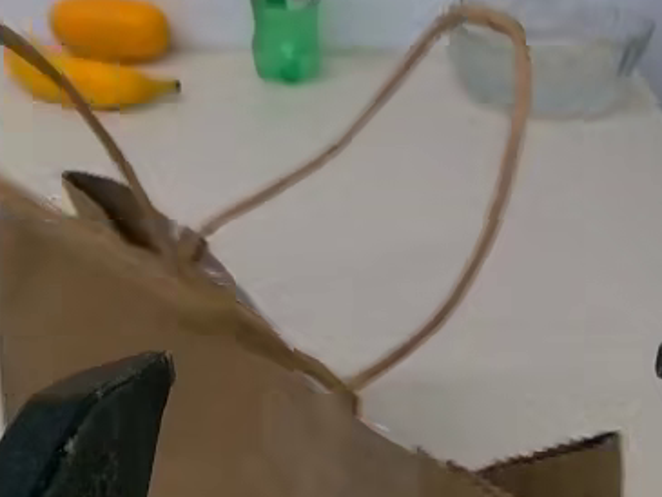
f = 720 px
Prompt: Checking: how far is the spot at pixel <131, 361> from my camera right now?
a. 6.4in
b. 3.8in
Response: b

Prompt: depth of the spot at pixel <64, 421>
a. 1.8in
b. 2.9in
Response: b

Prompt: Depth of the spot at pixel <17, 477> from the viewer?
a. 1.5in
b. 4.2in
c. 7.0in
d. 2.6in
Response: d

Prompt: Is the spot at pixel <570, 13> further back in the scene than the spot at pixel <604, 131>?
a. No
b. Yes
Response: b

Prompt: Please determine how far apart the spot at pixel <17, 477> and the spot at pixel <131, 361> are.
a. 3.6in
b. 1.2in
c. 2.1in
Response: b

